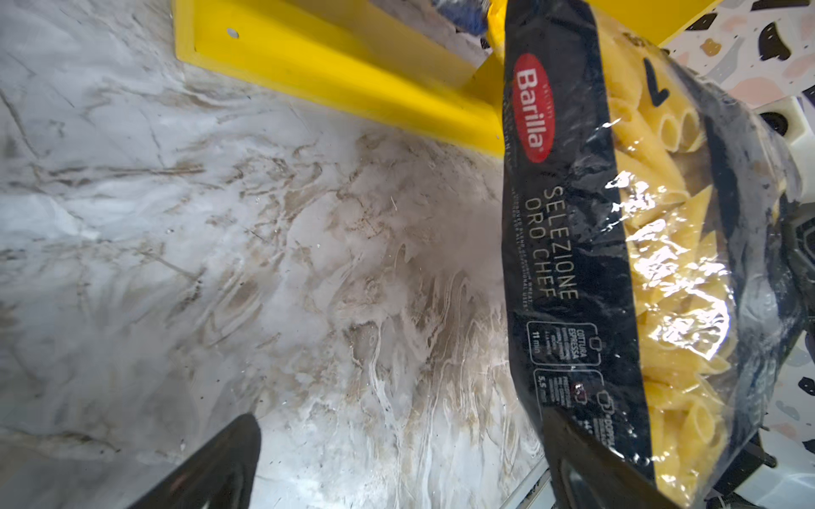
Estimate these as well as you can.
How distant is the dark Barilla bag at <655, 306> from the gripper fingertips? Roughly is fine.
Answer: 5 in
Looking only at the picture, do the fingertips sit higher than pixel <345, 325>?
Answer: no
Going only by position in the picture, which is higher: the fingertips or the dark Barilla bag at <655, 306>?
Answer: the dark Barilla bag at <655, 306>
